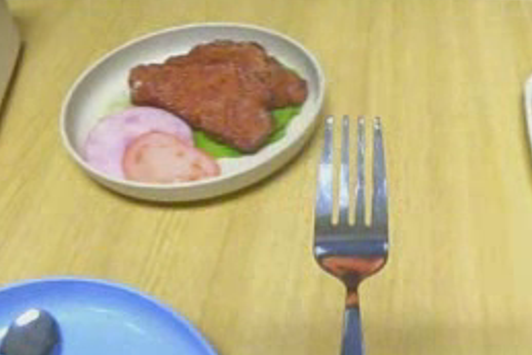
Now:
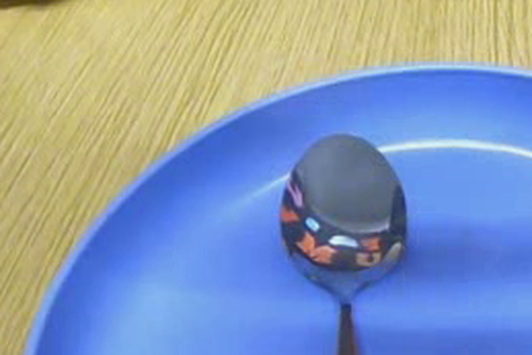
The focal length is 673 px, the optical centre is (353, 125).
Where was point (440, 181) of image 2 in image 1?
[82, 340]
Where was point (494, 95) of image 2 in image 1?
[110, 294]
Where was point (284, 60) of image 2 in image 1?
[30, 253]
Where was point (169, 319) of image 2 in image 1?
out of view
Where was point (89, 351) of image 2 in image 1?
out of view
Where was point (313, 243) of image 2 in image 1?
out of view
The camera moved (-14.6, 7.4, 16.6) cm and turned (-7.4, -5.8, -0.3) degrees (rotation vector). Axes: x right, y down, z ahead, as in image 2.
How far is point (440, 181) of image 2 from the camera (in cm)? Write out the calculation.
Same point in image 1: (82, 340)
Lens distortion: too large to triangulate
Depth by eye ≈ 20.8 cm
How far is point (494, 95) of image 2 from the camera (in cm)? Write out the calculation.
Same point in image 1: (110, 294)
Lens distortion: too large to triangulate
Depth by eye ≈ 21.2 cm
